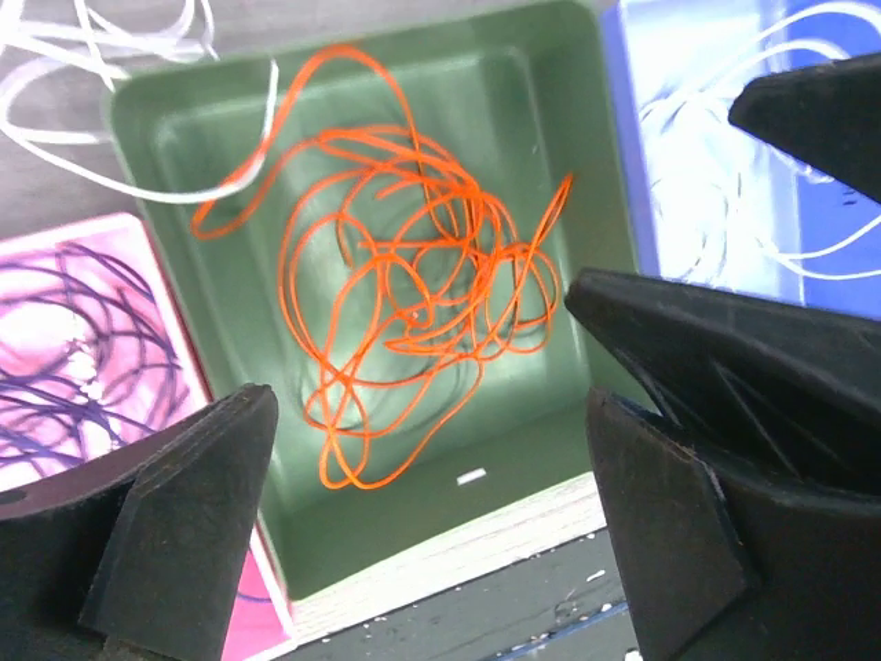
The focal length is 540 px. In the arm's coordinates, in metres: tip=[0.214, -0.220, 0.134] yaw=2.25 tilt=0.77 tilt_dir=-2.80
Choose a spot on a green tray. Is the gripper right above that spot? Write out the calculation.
Green tray: pixel (505, 86)
Where the gripper would land: (355, 332)
Offset right in the image ≈ 0.075 m
Offset up in the image ≈ 0.118 m
Image right, in the arm's axes = (cos(yaw), sin(yaw)) = (cos(2.25), sin(2.25)) = (-0.628, 0.778)
Image up, in the arm's axes = (-sin(yaw), cos(yaw)) = (-0.778, -0.628)
Move = offset right · image right + offset up · image up = 0.075 · (-0.628, 0.778) + 0.118 · (-0.778, -0.628) = (-0.139, -0.016) m
Goal = tip + move = (0.214, -0.220) + (-0.139, -0.016) = (0.075, -0.236) m
Length of the move = √((-0.139)² + (-0.016)²) = 0.140 m
Lined up (within 0.02 m)? 0.140 ≥ 0.02, so no
